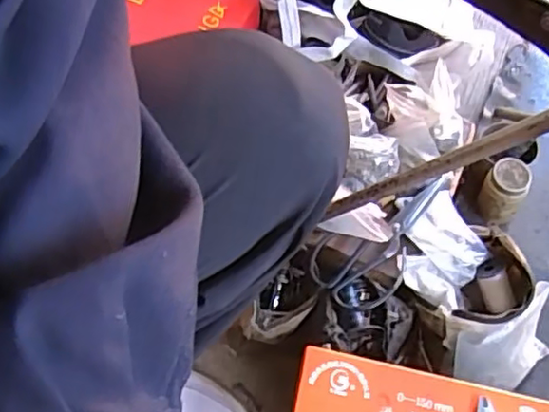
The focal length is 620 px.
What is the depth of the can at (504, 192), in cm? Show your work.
Endpoints: (519, 159), (487, 223)
Actual span ≈ 9.1 cm
Span in the image = √((519 − 487)² + (223 − 159)²) = 72 px
Depth = focal length × actual span ÷ span in the image = 620 × 9.1 ÷ 72 = 78.4 cm
